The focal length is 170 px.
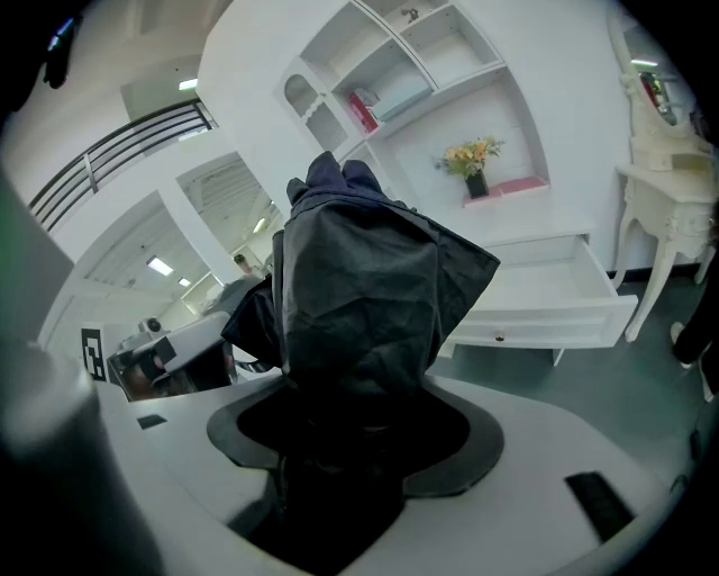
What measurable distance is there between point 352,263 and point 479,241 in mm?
550

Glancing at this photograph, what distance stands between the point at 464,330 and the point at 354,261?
416 millimetres

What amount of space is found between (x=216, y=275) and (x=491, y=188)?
2.131m

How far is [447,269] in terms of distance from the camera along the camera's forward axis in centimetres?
9.1

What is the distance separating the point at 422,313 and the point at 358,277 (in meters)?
0.037

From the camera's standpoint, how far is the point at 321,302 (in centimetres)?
7.5

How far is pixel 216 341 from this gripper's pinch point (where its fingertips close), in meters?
0.106

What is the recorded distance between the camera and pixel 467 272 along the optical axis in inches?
3.64

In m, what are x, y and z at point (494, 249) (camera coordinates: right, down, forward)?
(0.427, -0.122, 0.449)

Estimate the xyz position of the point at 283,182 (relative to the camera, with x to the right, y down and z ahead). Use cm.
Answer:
(-73.5, -102.0, 142.8)

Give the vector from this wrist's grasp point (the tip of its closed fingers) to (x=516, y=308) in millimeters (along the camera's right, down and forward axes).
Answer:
(313, -12, 156)

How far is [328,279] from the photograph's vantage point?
7.5cm

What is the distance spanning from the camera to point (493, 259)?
9.2 centimetres

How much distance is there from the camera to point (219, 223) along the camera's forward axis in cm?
285.3

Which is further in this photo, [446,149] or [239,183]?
[239,183]

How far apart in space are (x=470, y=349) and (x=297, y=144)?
6.104ft

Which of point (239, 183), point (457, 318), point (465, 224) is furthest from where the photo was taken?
point (239, 183)

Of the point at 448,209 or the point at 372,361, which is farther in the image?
the point at 448,209

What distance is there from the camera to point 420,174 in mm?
859

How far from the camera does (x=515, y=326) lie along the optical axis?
0.928 feet

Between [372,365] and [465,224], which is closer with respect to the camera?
[372,365]

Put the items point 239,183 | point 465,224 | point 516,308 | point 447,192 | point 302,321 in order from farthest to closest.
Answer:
point 239,183 → point 447,192 → point 465,224 → point 516,308 → point 302,321

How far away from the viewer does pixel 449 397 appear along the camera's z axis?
0.067m

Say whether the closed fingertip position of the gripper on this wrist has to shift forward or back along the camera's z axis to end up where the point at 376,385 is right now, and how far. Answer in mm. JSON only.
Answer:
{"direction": "back", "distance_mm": 30}

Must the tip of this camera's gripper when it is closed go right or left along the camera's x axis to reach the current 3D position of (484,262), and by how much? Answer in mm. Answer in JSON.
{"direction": "right", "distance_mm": 86}

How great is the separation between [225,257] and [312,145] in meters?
1.240

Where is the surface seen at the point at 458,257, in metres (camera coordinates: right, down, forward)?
(0.059, -0.018, 0.092)
